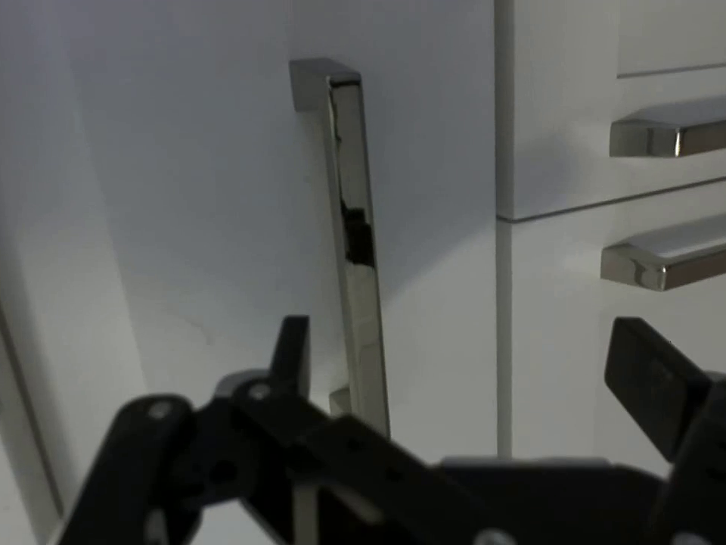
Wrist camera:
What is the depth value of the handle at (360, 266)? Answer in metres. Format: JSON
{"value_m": 0.192}
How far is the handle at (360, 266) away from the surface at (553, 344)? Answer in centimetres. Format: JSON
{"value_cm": 14.6}
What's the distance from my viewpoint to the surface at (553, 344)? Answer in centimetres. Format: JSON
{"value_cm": 29.0}
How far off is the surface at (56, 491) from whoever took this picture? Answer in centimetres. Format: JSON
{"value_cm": 20.8}
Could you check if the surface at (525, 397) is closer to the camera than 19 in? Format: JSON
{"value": true}
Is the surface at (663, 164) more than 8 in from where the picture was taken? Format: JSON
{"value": true}
